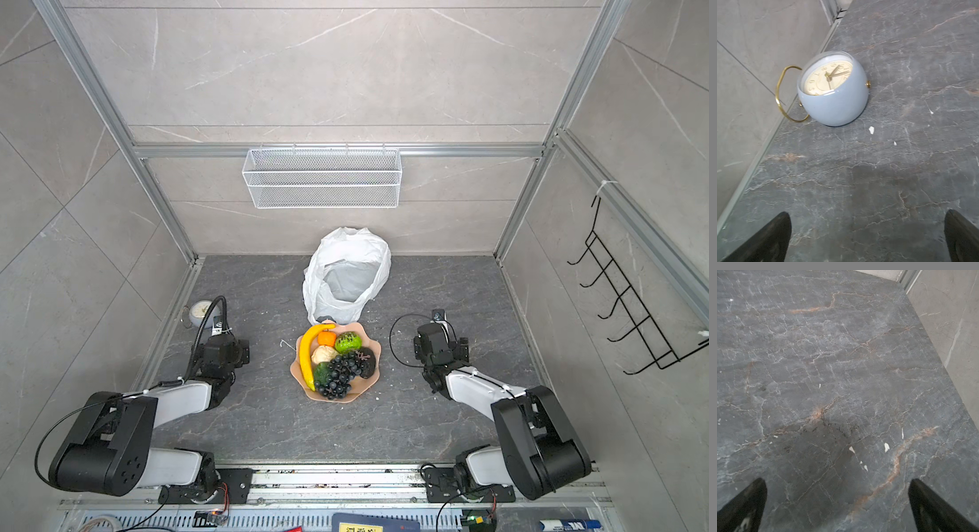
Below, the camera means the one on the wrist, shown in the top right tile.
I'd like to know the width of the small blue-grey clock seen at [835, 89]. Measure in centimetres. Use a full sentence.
The span of the small blue-grey clock seen at [835, 89] from edge to edge is 9 centimetres.

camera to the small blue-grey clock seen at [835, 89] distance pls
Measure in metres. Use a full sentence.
Seen from the camera, the small blue-grey clock seen at [835, 89] lies at a depth of 0.17 metres.

